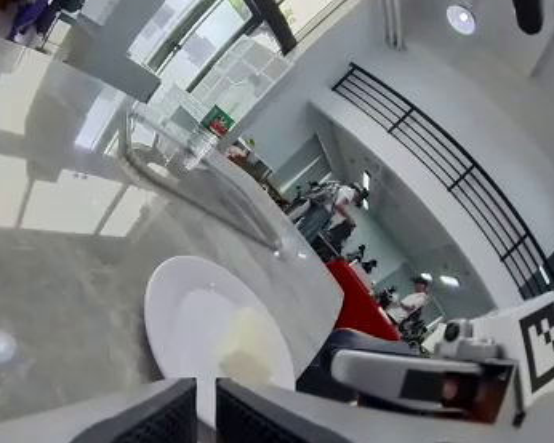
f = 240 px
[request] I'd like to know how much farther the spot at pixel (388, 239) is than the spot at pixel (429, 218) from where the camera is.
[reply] 226 centimetres
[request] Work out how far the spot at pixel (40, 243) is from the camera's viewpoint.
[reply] 9 centimetres
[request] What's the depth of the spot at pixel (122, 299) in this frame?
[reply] 12 centimetres
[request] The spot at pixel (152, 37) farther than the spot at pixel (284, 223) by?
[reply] 164 centimetres
